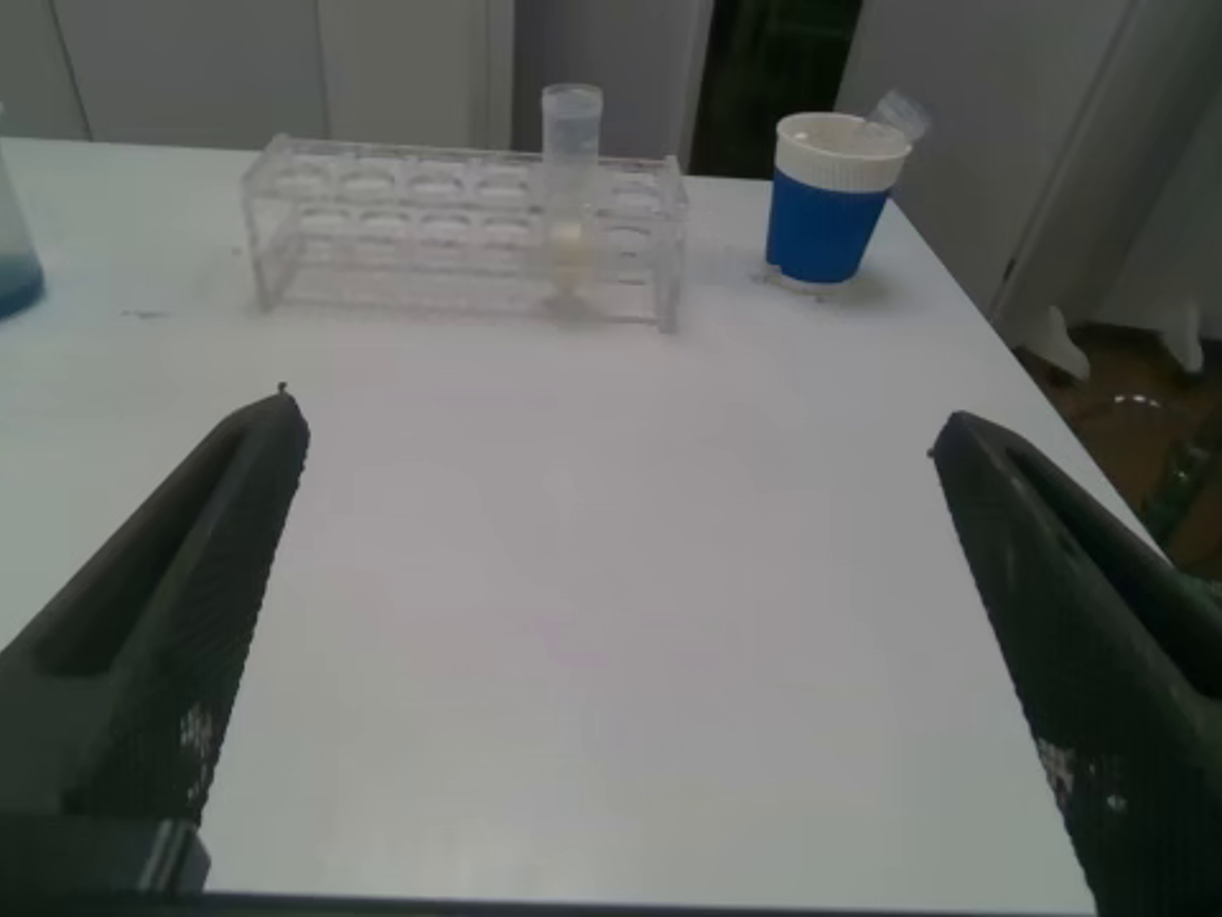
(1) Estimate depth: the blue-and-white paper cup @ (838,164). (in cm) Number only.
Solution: 46.1
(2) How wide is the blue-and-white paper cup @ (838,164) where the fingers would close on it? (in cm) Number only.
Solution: 6.4
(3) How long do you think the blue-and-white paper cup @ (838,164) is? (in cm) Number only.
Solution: 10.2
